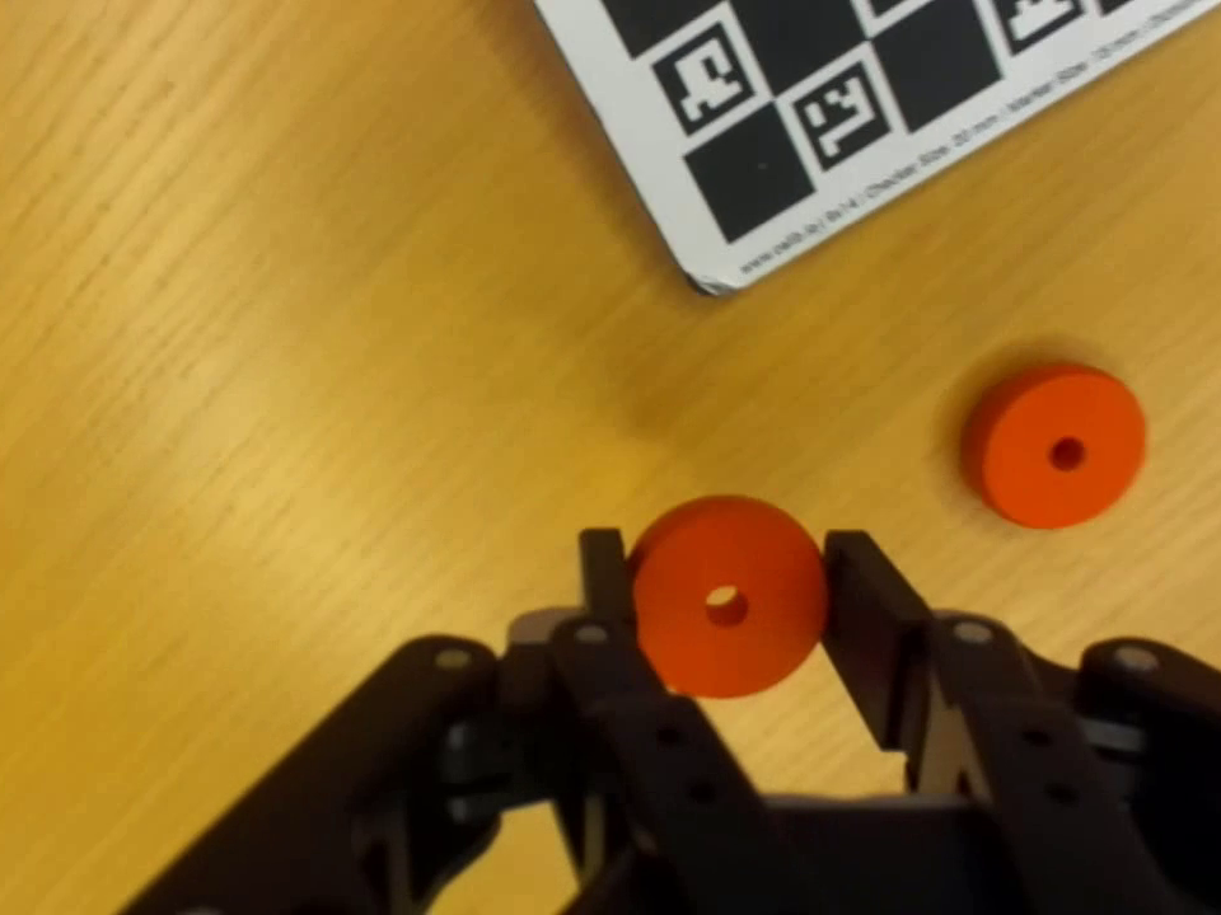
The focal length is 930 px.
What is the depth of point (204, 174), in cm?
18.8
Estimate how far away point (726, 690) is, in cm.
17.0
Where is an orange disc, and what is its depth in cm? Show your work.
Pixel: (726, 557)
Edge pixels: (719, 497), (741, 694)
Size in the image = sqrt((741 - 719)^2 + (694 - 497)^2) = 198 px
Real size: about 3.7 cm
Distance = focal length * real size / size in the image = 930 * 3.7 / 198 = 17.4 cm
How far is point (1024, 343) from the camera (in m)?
0.202
